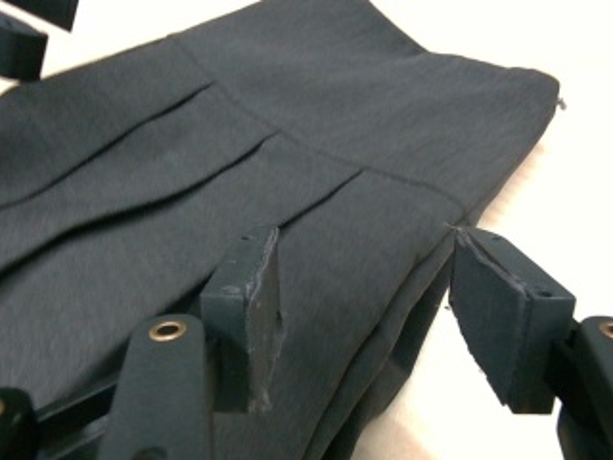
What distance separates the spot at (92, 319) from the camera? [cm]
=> Roughly 14.1 cm from the viewpoint.
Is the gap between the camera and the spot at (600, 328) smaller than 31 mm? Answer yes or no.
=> no
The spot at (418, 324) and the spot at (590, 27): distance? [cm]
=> I'd say 25.9 cm.
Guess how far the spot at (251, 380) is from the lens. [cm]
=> Estimated at 7.2 cm.
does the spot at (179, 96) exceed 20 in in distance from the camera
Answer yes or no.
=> no
